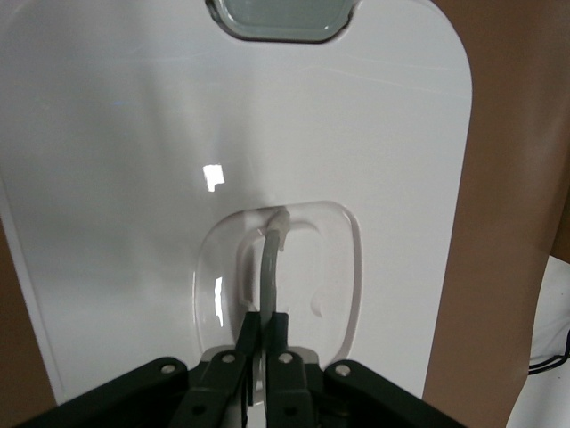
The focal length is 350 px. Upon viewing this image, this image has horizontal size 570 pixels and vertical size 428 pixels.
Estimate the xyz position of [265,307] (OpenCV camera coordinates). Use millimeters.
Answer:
(-9, 39, 151)

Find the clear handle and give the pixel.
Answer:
(272,254)

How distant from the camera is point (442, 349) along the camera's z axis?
484mm

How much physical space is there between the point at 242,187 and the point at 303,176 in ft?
0.11

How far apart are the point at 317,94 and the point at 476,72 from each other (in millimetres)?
261

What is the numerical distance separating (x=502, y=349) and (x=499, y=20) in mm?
464

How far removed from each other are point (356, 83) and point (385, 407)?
0.15m

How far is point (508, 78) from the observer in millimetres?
367

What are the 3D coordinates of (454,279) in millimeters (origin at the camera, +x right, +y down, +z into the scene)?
(216, 80, 444)

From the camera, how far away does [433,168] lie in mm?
225

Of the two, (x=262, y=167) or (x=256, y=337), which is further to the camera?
(x=262, y=167)

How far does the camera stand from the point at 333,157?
0.19 metres

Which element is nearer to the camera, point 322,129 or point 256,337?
point 256,337

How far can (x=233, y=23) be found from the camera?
6.23 inches

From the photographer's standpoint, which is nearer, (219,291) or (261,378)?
(261,378)

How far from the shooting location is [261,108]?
17.1 centimetres

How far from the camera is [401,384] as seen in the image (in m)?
0.30

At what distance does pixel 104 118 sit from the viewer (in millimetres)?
155
